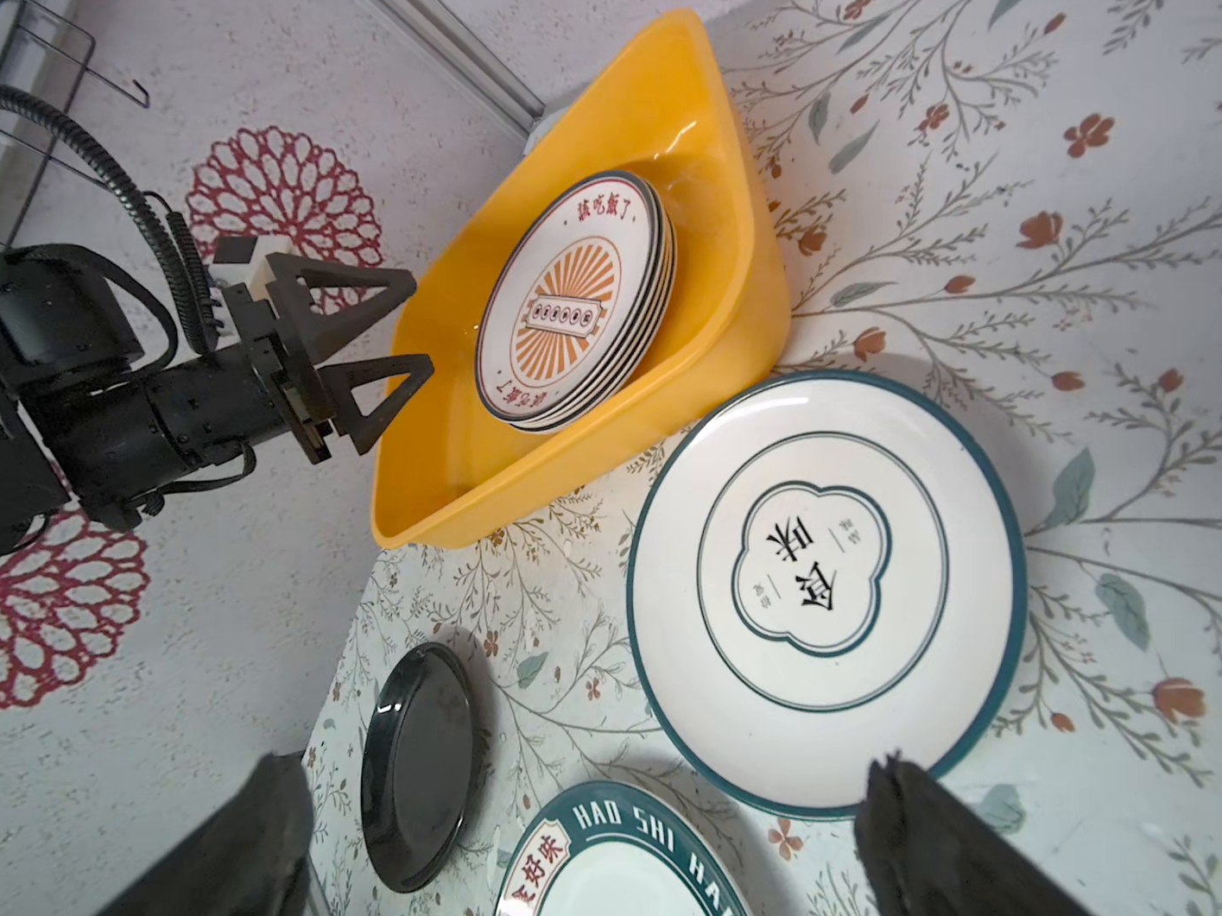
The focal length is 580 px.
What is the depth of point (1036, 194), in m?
0.244
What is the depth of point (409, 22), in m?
0.579
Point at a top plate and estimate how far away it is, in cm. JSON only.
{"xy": [578, 279], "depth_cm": 41.2}
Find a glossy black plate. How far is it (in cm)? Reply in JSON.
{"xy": [422, 754], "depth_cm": 42.9}
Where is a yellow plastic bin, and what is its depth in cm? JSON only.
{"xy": [681, 157], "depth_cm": 40.9}
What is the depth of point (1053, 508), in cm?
21.0
